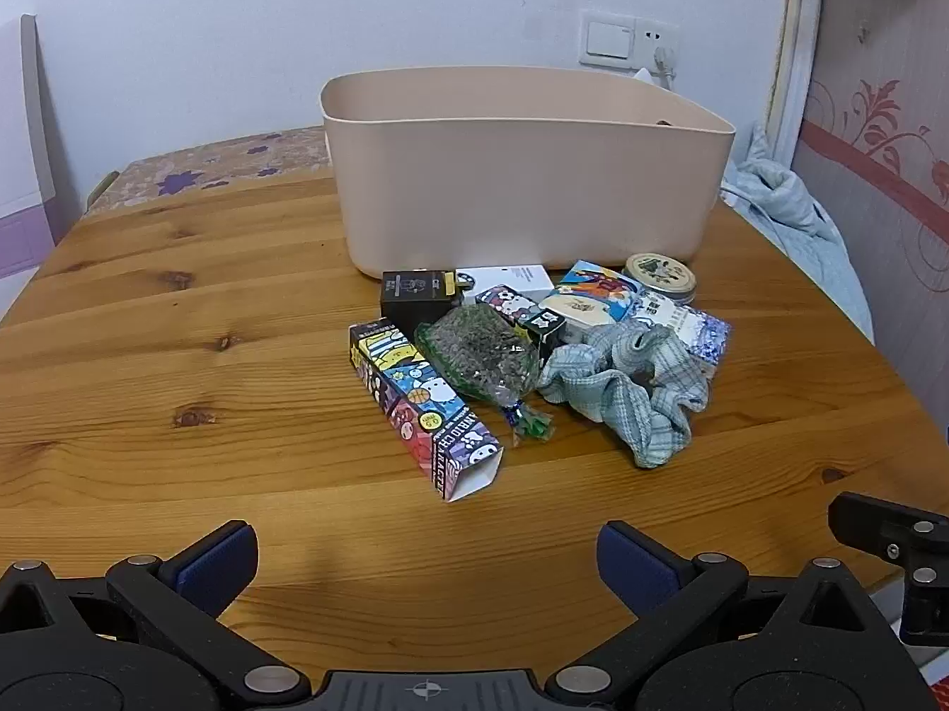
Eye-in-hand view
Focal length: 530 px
Input: Is the long cartoon-printed pen box located at (443, 436) under 60 mm wide?
A: Yes
B: No
Output: A
Input: In the wrist camera image, does the cloth located at (671, 378) need to be moved right or left to be at the long cartoon-printed pen box located at (443, 436)?
A: right
B: left
Output: B
Input: what's the camera-frame offset from the cloth located at (671, 378) to the beige plastic basin located at (557, 168) (left/right, up/down, forward/back)?
A: right: 39 mm, up: 130 mm, forward: 55 mm
B: left: 39 mm, down: 130 mm, forward: 55 mm
C: right: 39 mm, down: 130 mm, forward: 55 mm
D: left: 39 mm, up: 130 mm, forward: 55 mm
Output: D
Input: Toward the long cartoon-printed pen box located at (443, 436), does the beige plastic basin located at (557, 168) need to move up or down in the image?
A: down
B: up
Output: A
